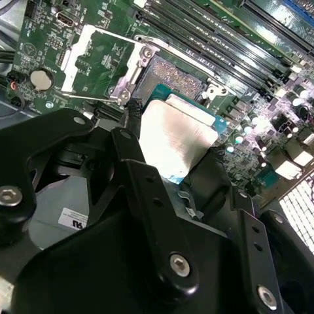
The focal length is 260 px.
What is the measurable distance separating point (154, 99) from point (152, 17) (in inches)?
4.75

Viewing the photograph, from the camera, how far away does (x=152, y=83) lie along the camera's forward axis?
0.248 m

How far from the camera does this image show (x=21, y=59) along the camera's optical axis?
242 mm

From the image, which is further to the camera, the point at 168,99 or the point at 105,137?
the point at 168,99

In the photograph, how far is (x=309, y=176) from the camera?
266 millimetres

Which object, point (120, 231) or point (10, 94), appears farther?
point (10, 94)

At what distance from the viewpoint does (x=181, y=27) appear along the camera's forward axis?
0.220 meters

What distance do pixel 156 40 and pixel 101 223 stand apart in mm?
199

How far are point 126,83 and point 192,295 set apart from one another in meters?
0.216

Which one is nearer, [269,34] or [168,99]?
[168,99]

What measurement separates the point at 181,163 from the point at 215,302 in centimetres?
9.6

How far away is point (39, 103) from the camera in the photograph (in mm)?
267

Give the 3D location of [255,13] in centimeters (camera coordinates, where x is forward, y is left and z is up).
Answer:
(21.0, -8.0, 11.6)

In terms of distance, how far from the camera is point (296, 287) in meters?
0.089

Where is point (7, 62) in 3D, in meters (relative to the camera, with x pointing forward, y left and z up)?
(0.253, 0.149, 0.095)

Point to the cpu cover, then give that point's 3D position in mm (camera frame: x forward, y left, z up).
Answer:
[100,58], at (240, 52, 92)

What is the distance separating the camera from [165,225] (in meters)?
0.070

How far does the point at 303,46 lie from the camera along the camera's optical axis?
0.734 feet
